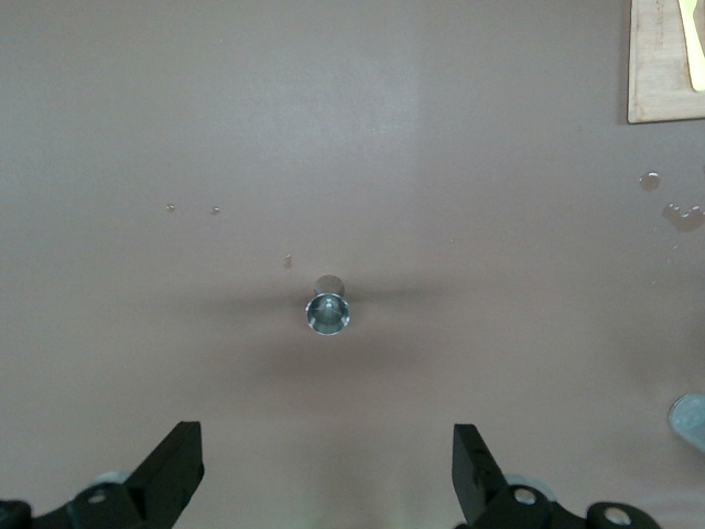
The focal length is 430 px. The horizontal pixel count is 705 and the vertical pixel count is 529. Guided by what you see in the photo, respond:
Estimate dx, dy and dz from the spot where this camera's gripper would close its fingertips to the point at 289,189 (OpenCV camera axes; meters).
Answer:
(-0.077, -0.166, 0.391)

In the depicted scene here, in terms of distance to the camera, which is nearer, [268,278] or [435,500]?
[268,278]

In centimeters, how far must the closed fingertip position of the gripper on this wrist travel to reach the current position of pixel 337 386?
46.3

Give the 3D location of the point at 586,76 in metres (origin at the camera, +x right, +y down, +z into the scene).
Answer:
(0.301, -0.251, 0.552)

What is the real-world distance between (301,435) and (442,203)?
390mm

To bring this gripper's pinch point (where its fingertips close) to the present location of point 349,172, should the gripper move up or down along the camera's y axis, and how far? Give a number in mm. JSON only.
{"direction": "up", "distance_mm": 188}

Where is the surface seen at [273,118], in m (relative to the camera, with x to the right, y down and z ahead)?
(-0.104, -0.190, 0.537)

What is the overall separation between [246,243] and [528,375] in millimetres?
450

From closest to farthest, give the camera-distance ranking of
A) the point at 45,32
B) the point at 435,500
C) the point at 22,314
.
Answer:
the point at 45,32 → the point at 22,314 → the point at 435,500

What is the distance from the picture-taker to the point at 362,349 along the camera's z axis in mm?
606

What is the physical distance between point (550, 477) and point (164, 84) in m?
0.791

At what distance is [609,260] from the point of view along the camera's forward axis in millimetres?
604

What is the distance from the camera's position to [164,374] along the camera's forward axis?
59.3cm

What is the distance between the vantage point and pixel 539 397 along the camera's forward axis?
0.640m

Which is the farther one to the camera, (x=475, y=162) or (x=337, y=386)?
(x=337, y=386)

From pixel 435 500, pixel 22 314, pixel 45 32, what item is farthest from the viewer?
pixel 435 500

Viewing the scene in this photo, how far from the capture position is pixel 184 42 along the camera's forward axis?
51.2 cm

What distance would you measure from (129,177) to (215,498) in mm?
478

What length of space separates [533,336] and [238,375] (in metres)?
0.428

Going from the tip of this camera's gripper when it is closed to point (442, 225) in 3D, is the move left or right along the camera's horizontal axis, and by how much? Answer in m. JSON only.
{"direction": "right", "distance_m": 0.127}

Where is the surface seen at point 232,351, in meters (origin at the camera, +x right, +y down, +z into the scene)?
(-0.172, 0.114, 0.593)

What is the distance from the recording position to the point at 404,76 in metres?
0.537

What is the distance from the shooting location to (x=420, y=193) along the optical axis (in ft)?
1.863

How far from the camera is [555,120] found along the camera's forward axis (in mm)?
561

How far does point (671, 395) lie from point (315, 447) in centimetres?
55.3

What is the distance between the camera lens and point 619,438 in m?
0.664
